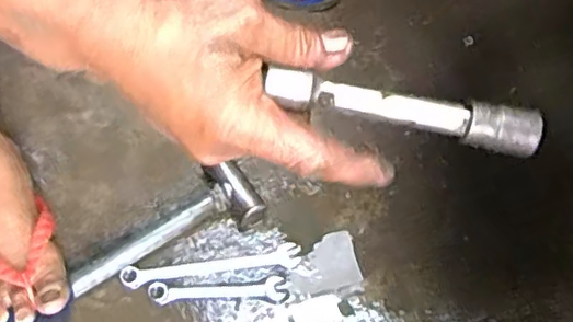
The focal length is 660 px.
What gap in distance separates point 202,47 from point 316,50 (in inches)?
2.54

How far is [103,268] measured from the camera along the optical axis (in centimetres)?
69.2

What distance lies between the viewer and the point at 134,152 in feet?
2.563

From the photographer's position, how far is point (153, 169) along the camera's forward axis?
0.772 m

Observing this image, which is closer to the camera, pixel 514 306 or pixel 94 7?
pixel 94 7

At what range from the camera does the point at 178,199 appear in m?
0.758

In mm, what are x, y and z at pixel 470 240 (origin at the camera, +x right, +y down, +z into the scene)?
(208, 90, 752)

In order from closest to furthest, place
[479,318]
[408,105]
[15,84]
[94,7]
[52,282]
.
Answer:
[94,7]
[408,105]
[52,282]
[479,318]
[15,84]

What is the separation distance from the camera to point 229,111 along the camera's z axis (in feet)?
1.006

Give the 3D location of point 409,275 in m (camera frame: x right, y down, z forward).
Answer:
(0.135, 0.126, 0.732)

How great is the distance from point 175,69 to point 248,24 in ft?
0.132

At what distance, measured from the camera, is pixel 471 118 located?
355 millimetres

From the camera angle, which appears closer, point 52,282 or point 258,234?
point 52,282

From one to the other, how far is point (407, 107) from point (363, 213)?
41.4cm

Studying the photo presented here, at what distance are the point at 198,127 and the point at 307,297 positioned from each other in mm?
443

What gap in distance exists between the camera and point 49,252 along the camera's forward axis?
662 millimetres

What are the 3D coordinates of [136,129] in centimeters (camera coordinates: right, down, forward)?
(-17.9, -3.7, 78.6)

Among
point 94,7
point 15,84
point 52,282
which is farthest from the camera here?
point 15,84

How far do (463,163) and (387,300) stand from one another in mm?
193

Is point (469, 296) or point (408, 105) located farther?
point (469, 296)

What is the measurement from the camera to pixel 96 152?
78.2cm

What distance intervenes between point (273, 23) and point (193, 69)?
0.047 m

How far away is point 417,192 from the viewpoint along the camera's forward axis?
2.525 feet
